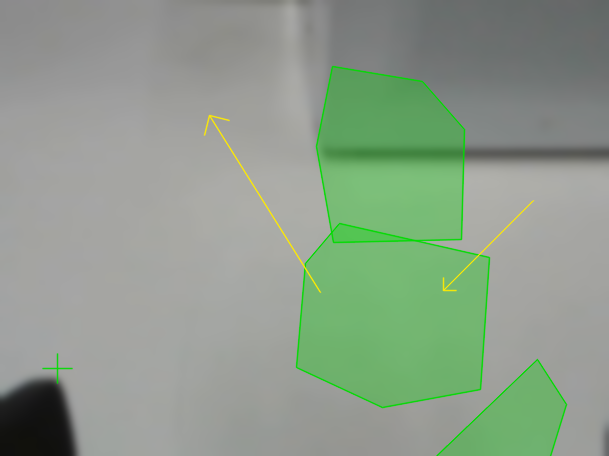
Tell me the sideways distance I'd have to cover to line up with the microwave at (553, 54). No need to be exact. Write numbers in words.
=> Right sixteen centimetres
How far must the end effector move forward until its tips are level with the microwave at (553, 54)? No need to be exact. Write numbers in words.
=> Forty-one centimetres
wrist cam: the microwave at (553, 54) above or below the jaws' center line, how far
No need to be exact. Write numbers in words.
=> Up four centimetres
